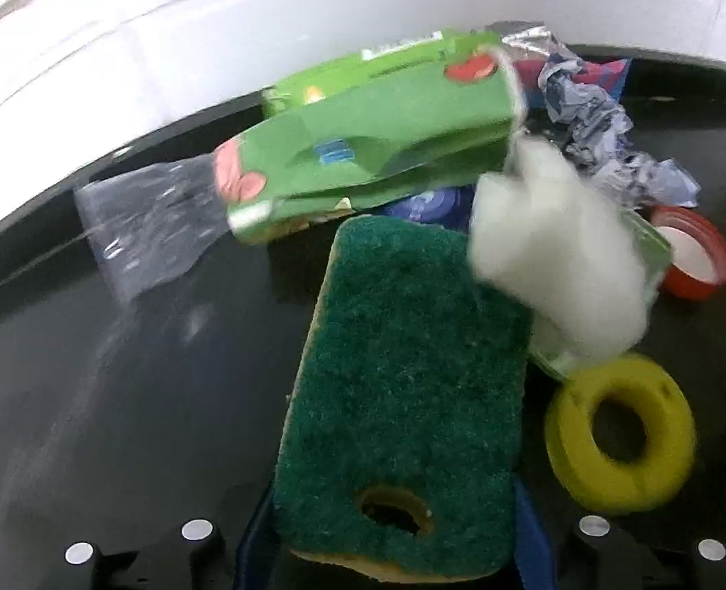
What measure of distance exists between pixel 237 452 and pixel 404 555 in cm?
8.7

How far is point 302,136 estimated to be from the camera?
0.15m

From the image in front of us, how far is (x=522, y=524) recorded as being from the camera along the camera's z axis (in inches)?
3.11

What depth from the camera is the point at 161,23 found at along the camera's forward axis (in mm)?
169

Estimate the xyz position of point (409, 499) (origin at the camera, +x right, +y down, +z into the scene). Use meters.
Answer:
(0.010, 0.046, 0.086)

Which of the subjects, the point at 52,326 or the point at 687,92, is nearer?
the point at 52,326

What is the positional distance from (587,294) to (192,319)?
0.530ft

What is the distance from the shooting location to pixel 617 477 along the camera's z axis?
0.11m

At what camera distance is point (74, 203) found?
8.52 inches

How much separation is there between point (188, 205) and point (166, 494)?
136 mm

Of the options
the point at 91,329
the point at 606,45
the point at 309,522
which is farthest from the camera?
the point at 606,45

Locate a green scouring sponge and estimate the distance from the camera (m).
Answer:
[403, 378], 0.097 m

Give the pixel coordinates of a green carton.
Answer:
(376,132)

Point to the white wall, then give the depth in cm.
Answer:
(253,23), 18.6 cm

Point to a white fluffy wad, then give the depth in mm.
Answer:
(561, 269), 95 mm

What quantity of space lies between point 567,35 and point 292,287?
245mm

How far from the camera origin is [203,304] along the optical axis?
0.611 ft

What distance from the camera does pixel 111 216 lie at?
17.2 centimetres

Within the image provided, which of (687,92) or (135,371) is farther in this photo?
(687,92)

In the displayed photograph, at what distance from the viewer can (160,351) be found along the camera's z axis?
17.6 centimetres

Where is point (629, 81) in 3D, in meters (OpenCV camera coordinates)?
(0.194, -0.169, 0.239)
